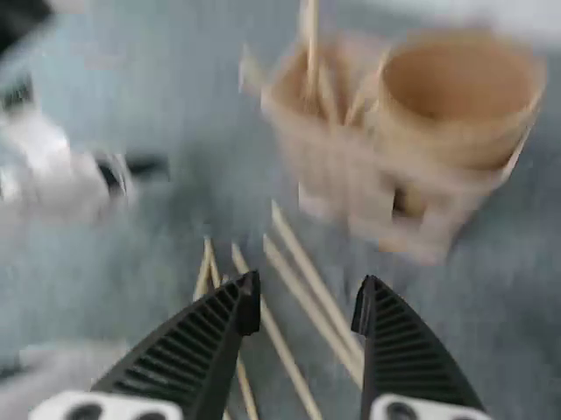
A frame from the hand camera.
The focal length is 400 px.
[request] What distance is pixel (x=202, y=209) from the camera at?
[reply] 41.3 cm
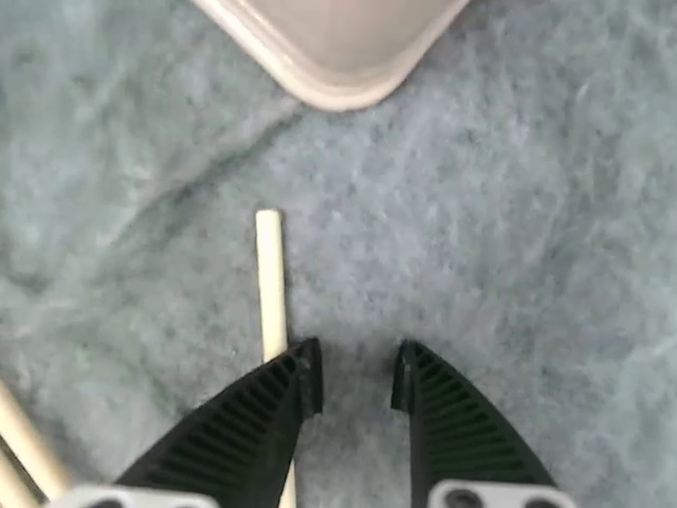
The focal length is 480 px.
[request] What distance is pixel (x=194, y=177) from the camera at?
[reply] 11.1 cm
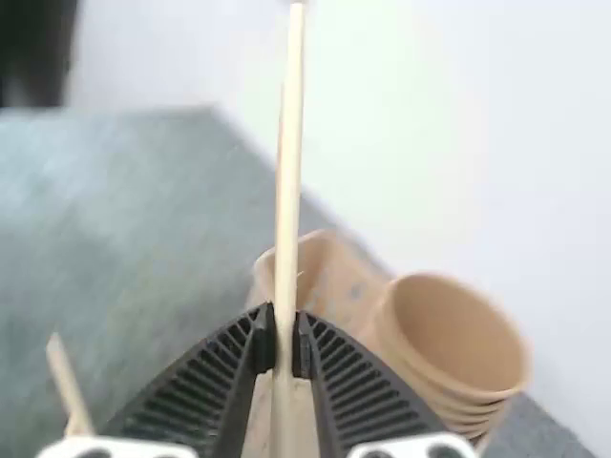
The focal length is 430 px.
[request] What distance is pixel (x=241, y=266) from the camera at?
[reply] 46.3 cm
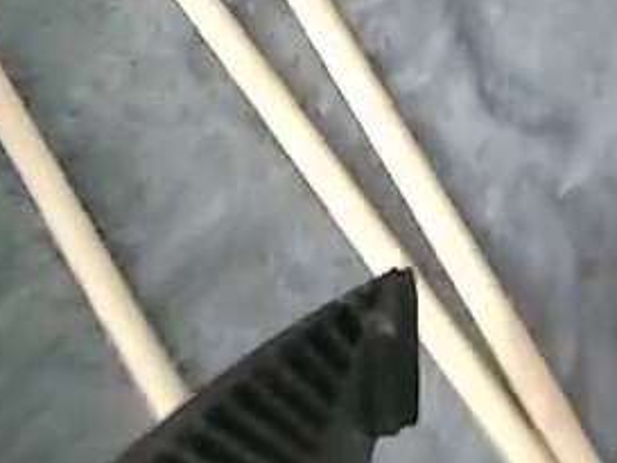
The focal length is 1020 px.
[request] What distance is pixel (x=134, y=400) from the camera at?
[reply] 17.4 cm
